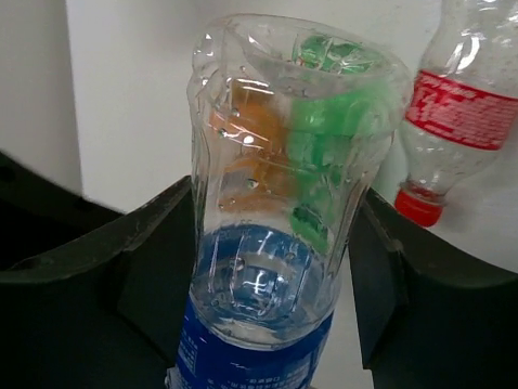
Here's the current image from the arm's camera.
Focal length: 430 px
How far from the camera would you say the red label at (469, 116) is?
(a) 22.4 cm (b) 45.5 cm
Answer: (a)
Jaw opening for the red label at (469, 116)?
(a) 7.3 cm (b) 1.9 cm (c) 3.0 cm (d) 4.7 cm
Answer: (c)
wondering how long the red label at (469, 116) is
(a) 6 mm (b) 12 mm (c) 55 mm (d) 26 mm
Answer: (c)
